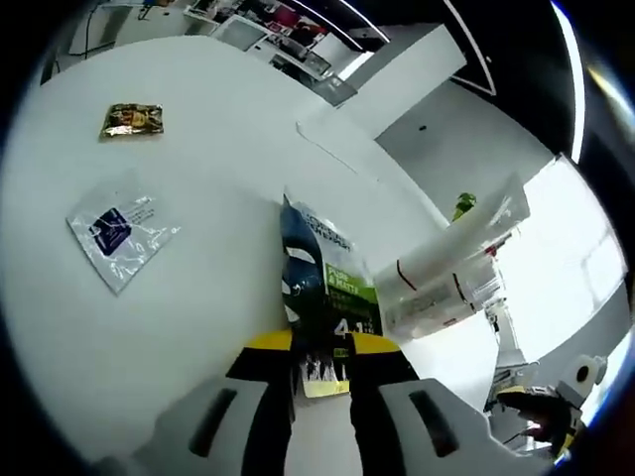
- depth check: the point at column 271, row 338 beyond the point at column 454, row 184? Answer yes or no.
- no
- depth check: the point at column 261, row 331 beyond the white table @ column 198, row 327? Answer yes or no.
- yes
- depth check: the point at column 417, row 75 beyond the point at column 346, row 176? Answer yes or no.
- yes
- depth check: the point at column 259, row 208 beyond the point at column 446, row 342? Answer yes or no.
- no
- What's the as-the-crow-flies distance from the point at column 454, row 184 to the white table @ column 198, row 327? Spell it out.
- one hundred fourteen inches
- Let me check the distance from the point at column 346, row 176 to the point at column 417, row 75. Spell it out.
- one hundred ten inches
